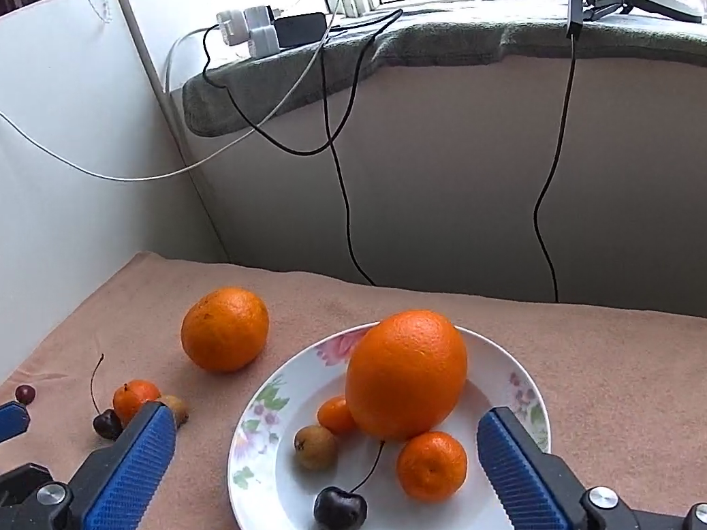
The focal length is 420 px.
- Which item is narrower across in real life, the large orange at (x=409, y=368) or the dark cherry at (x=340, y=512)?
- the dark cherry
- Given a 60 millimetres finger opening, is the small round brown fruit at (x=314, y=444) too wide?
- no
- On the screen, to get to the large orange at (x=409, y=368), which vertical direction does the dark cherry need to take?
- up
